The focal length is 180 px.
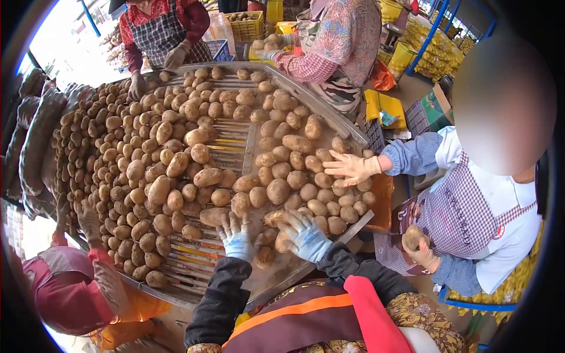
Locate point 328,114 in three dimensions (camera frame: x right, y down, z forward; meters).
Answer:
(0.201, -0.227, 0.632)

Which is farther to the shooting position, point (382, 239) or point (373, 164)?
point (382, 239)

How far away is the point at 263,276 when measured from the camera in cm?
49.5

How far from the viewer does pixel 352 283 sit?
0.861 ft

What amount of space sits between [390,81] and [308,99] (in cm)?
155.8

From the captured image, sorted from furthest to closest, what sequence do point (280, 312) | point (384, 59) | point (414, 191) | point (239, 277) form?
point (384, 59) → point (414, 191) → point (239, 277) → point (280, 312)

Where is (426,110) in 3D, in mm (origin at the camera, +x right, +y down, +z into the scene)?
(1127, -477, 912)

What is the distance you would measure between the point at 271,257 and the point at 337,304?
286 millimetres

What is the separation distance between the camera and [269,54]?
56.6 centimetres

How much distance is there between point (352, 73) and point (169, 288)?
92.3 centimetres

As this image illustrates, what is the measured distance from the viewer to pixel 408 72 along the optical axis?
1.712 metres

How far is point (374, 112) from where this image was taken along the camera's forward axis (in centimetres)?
123.3

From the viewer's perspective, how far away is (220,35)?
1354 millimetres

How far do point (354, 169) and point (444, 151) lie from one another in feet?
0.998

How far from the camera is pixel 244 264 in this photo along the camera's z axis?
0.403 m

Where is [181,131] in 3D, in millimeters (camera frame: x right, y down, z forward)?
(-346, -159, 590)

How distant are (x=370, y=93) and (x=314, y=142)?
109.7 centimetres

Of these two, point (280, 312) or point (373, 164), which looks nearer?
point (280, 312)

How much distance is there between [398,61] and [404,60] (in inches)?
3.22

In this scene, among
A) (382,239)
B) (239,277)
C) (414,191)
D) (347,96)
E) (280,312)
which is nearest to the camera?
(280,312)

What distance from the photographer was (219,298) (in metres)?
0.314

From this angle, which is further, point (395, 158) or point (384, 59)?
point (384, 59)

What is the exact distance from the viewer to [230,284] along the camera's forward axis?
0.348 m
